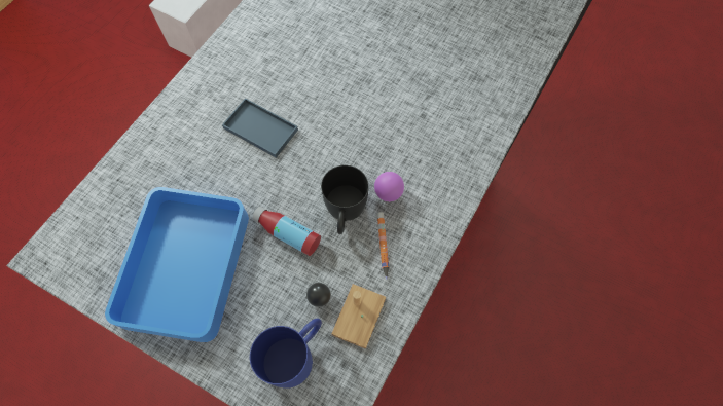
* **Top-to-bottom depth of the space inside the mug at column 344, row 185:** 66 mm
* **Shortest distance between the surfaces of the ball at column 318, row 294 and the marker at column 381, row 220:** 103 mm
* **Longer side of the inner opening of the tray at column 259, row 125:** 125 mm
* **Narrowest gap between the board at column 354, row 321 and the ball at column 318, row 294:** 26 mm
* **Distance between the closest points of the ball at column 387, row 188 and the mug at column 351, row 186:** 16 mm
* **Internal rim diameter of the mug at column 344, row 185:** 83 mm
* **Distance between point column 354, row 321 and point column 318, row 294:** 78 mm
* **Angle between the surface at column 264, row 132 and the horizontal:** 0°
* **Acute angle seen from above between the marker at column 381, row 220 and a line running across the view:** 86°
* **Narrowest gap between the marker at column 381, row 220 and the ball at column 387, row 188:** 21 mm
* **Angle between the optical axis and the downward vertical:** 26°
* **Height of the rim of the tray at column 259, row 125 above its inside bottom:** 10 mm
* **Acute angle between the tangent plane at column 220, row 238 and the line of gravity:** 90°
